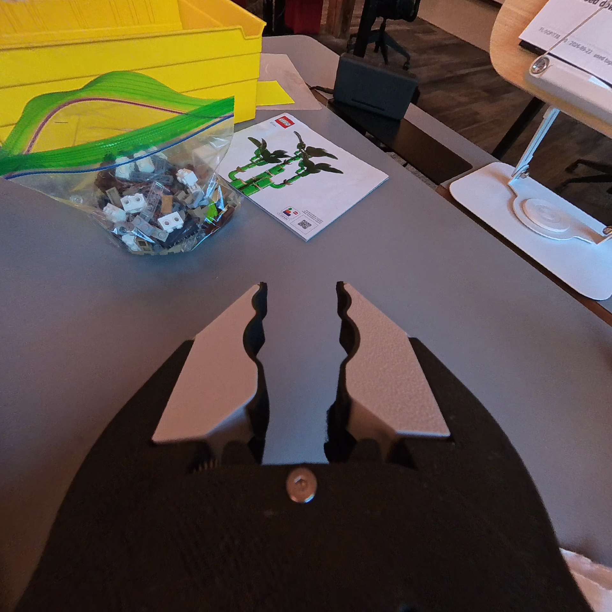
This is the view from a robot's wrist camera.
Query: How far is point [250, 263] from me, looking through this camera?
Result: Around 25.0 cm
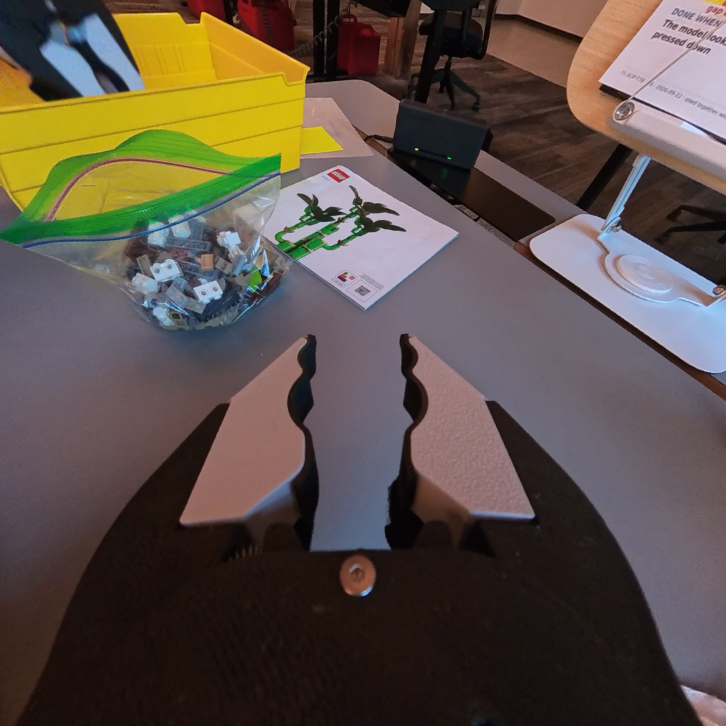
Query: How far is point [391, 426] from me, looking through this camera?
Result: Around 22.1 cm
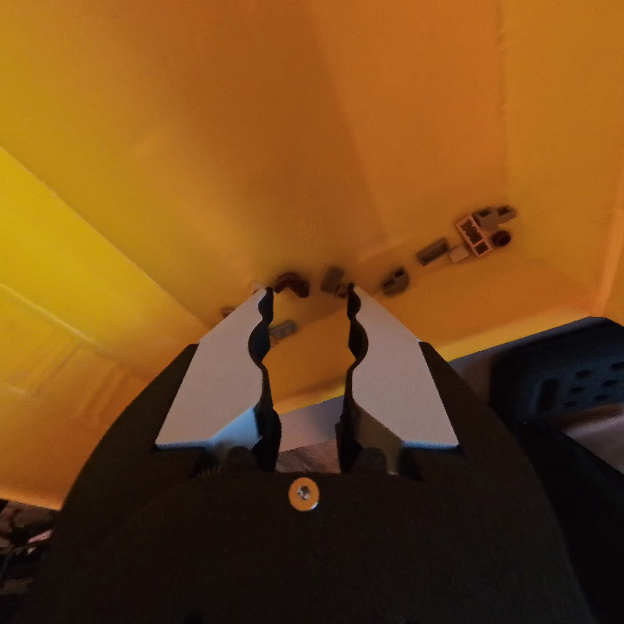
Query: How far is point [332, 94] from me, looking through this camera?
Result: Around 10.0 cm
